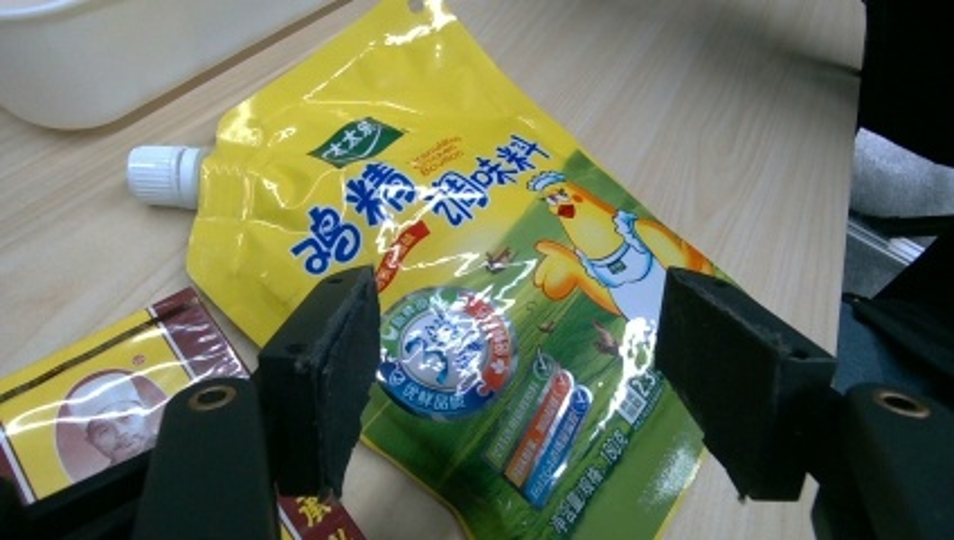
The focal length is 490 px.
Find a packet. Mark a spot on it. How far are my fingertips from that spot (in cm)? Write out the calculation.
Where the fingertips would meet: at (518, 302), depth ≈ 11.4 cm
Packet: at (388, 163), depth ≈ 17.6 cm
Ahead = object depth - fingertip depth = 17.6 - 11.4 = 6.2 cm
Right of the fingertips ≈ -4.2 cm
Down from the fingertips ≈ -4.6 cm
Total distance = √(ahead² + right² + down²) = √(6.2² + (-4.2)² + (-4.6)²) = 8.8 cm
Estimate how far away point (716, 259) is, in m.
0.213
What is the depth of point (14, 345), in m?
0.138
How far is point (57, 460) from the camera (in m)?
0.105
